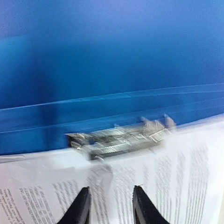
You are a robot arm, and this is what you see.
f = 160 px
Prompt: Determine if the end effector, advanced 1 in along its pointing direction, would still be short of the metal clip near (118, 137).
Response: Yep

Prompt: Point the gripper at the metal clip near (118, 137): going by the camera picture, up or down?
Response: Up

